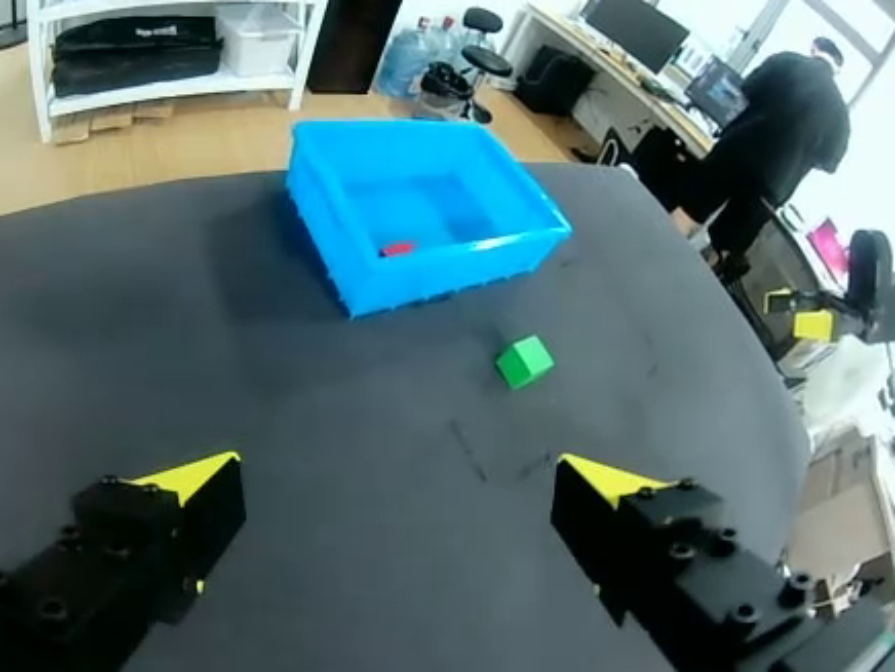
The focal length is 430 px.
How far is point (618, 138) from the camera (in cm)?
146.6
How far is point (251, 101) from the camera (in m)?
1.682
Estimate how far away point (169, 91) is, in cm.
135.6
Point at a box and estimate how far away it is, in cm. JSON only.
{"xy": [430, 208], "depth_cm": 43.9}
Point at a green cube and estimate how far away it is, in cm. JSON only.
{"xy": [522, 358], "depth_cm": 32.9}
